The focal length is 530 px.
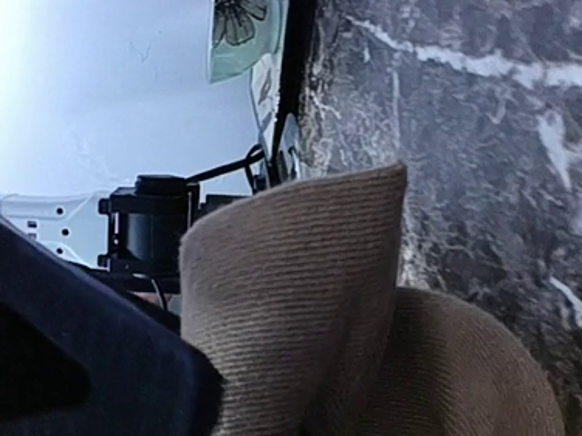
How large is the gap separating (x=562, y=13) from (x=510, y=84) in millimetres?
27

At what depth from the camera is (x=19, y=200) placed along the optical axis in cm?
41.0

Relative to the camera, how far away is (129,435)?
58mm

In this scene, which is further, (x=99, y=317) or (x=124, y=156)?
(x=124, y=156)

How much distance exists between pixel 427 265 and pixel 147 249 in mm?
291

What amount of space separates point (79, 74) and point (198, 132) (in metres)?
0.166

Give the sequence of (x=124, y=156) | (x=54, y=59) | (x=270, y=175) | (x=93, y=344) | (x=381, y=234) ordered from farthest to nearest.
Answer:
(x=124, y=156) > (x=54, y=59) > (x=270, y=175) > (x=381, y=234) > (x=93, y=344)

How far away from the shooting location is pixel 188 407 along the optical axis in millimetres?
58

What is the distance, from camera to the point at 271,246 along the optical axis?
0.277 ft

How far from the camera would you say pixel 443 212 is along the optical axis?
170mm

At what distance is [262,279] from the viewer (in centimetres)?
8.4

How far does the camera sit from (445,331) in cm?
11.2

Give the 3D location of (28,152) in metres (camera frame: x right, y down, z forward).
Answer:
(-0.344, -0.084, 0.634)

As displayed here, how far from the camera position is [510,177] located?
13.2 centimetres

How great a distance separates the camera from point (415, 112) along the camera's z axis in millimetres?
194

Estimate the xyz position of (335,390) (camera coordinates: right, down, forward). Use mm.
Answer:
(8, 31, 93)

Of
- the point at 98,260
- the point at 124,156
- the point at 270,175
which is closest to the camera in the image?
the point at 98,260

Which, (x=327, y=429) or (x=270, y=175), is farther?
(x=270, y=175)

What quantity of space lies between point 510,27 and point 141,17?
0.519 meters

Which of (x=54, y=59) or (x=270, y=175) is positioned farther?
(x=54, y=59)

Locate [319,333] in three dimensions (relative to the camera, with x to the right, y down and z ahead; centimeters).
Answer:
(0.5, 1.9, 8.5)

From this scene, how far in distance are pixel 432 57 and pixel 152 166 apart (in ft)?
1.802
